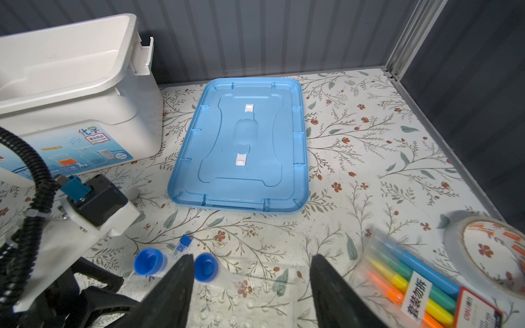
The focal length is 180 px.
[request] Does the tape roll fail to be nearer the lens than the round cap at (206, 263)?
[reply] Yes
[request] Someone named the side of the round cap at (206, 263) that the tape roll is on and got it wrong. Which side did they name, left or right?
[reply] Left
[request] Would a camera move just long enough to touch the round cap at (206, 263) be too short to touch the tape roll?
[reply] Yes
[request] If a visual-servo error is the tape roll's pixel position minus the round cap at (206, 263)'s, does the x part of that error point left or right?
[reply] Right
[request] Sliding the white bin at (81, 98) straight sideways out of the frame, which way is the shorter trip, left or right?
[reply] Left
